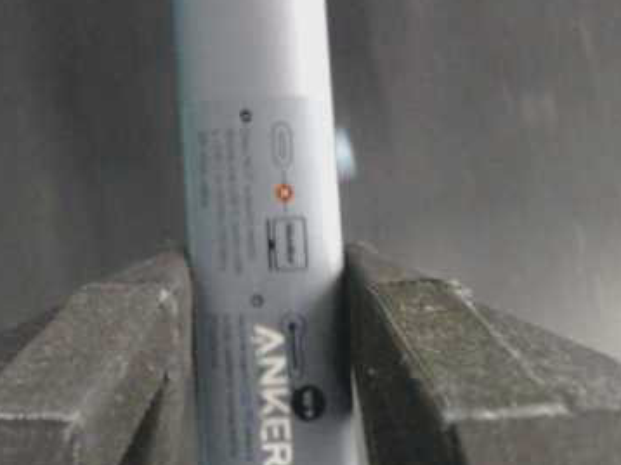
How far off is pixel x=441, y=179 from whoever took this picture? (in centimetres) 21.3
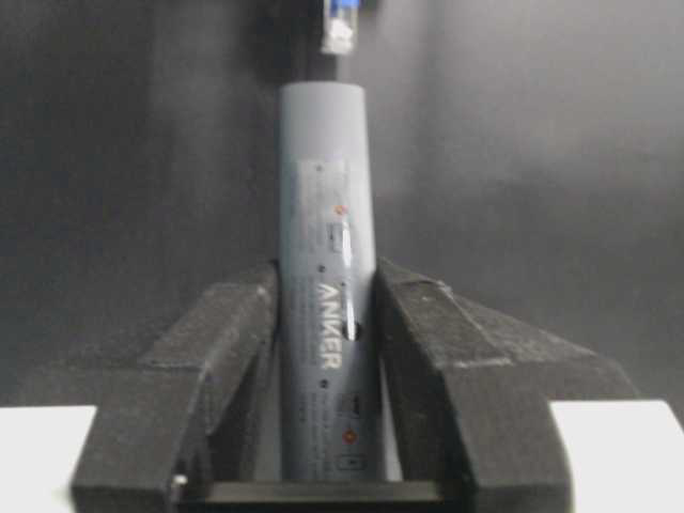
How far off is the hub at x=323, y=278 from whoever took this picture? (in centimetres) 14.7
